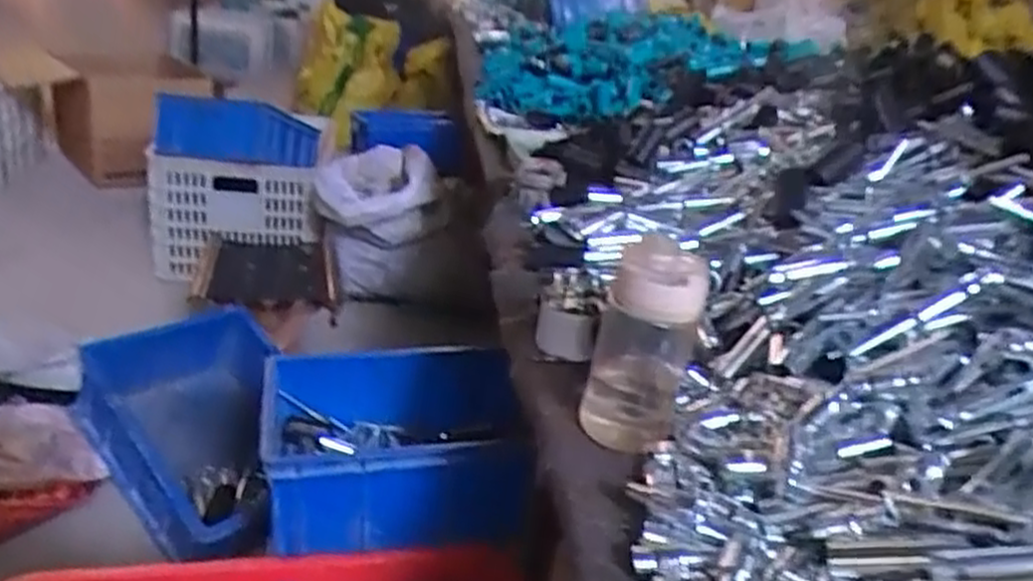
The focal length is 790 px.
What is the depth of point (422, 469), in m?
0.933
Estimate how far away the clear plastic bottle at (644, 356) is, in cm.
61.2
